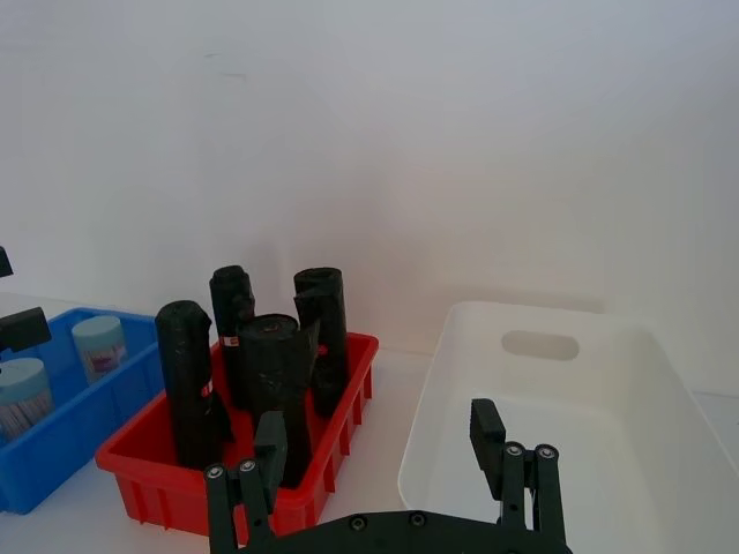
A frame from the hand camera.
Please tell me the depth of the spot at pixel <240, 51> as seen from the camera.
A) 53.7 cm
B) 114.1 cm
A
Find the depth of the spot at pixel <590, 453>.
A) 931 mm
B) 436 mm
B
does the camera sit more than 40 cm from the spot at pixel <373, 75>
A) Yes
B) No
A
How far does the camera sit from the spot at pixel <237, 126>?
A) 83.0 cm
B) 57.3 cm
B
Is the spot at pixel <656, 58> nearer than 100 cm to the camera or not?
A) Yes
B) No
A
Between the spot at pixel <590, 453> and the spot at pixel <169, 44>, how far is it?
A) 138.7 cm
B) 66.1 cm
B
